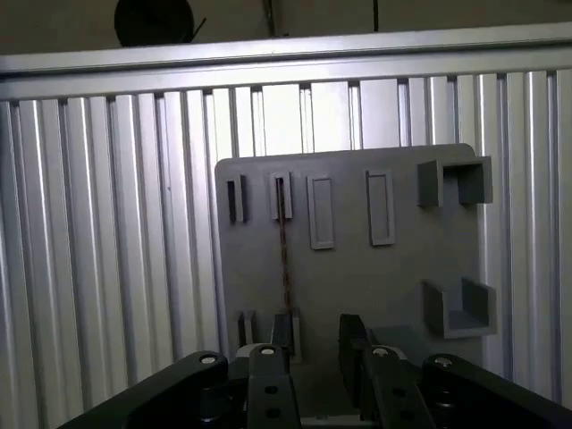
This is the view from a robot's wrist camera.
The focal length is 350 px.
* **viewer distance to the spot at x=82, y=224:** 29.0cm
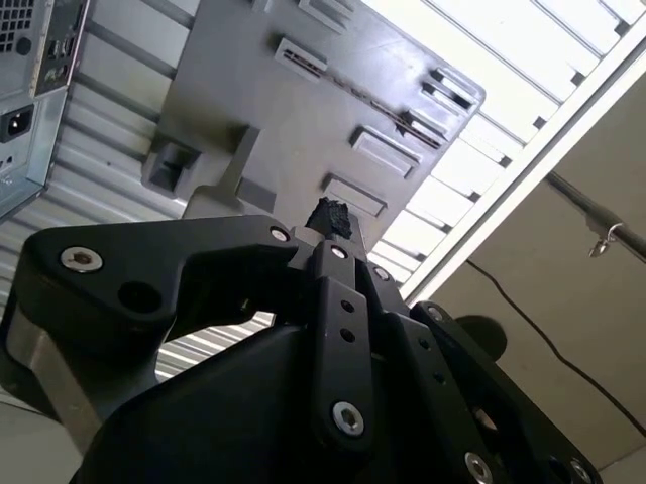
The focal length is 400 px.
* **viewer distance to the spot at x=33, y=336:** 6.8cm
